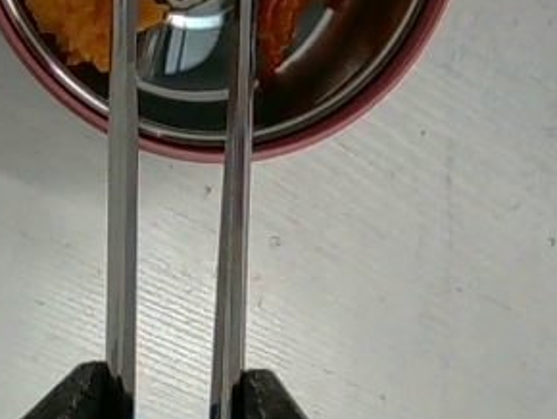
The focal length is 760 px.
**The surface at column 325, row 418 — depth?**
33.0 centimeters

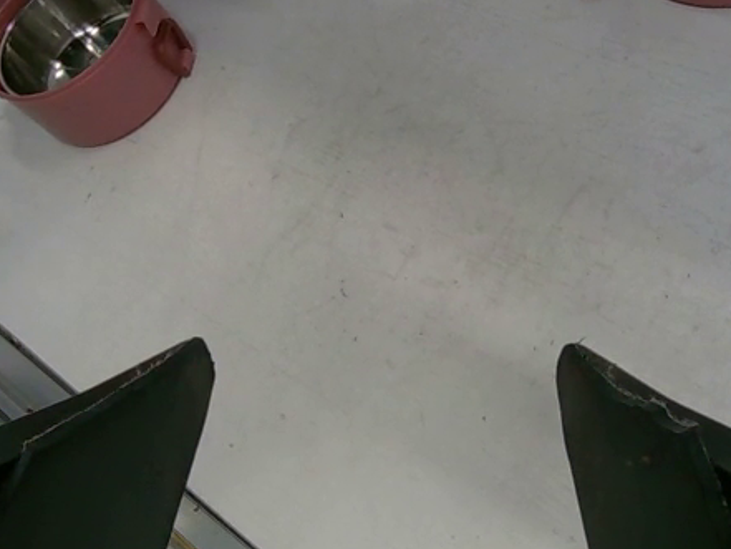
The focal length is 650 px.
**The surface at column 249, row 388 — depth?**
42.3 centimeters

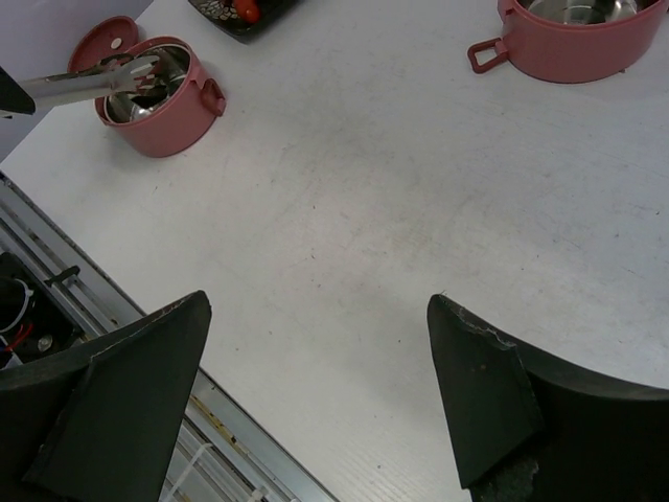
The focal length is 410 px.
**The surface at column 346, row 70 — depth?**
50.7 centimeters

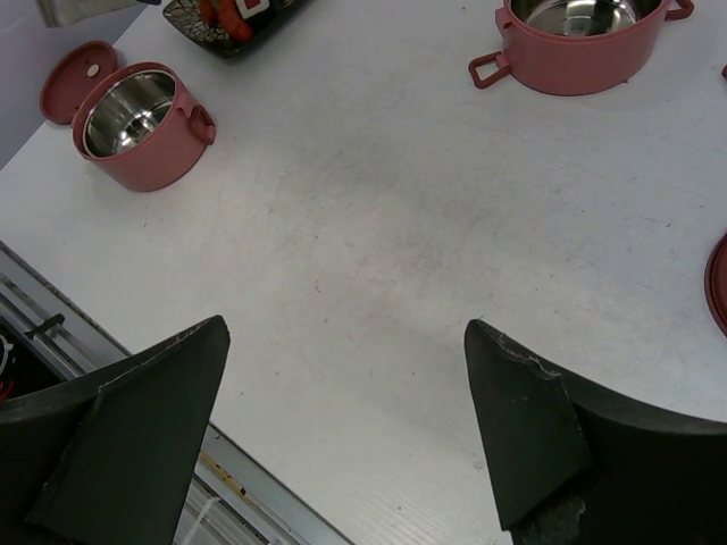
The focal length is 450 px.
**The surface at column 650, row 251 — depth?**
35.9 centimeters

